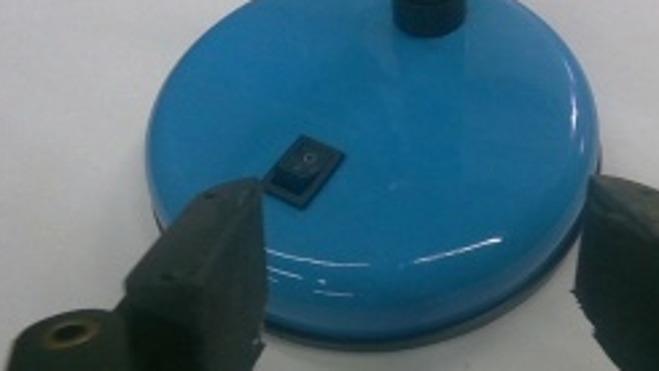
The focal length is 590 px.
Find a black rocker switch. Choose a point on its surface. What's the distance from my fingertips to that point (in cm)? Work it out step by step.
Where the fingertips would meet: pixel (426, 270), depth ~ 11.2 cm
Black rocker switch: pixel (305, 170), depth ~ 15.8 cm
Forward = object depth - fingertip depth = 15.8 - 11.2 = 4.6 cm
Right of the fingertips ~ -2.9 cm
Down from the fingertips ~ -2.4 cm
Straight-line distance = sqrt(forward**2 + right**2 + down**2) = sqrt(4.6**2 + (-2.9)**2 + (-2.4)**2) = 5.9 cm
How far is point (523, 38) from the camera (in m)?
0.18
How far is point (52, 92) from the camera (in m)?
0.22
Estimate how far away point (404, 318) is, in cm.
14.9
